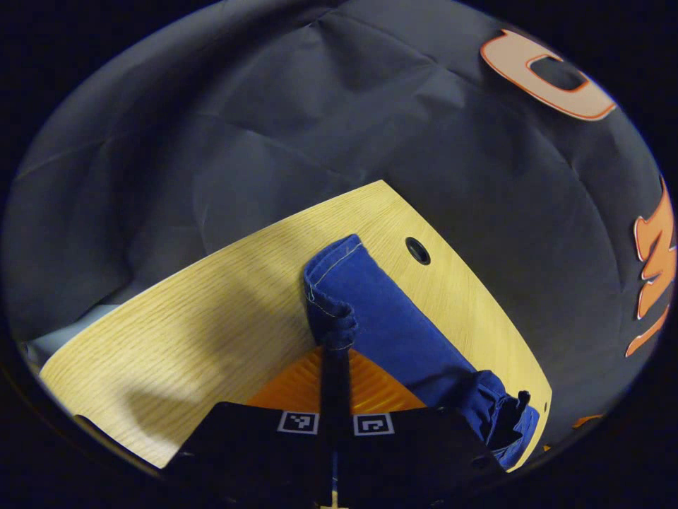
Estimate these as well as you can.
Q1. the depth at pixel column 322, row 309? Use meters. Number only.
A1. 0.163

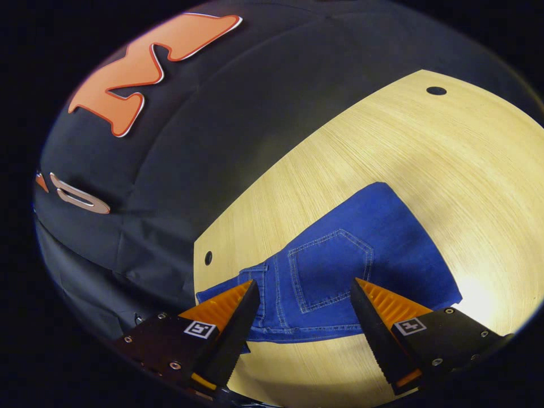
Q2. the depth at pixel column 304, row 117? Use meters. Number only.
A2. 0.384

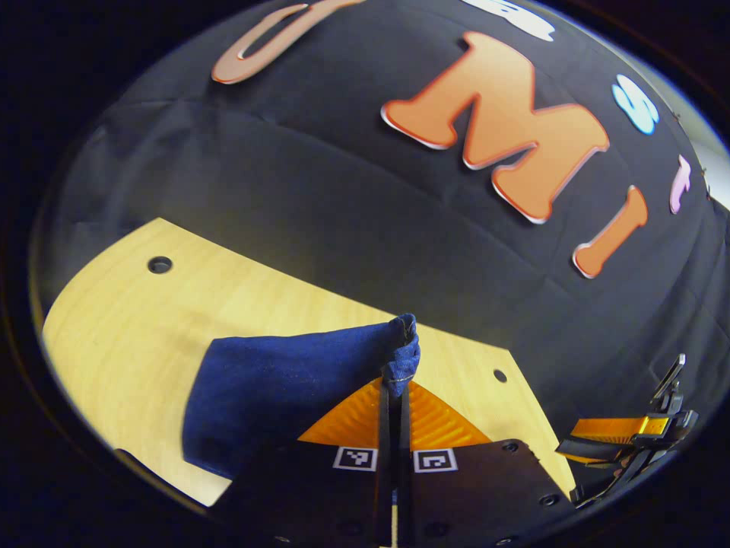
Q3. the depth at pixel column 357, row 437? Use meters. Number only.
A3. 0.074

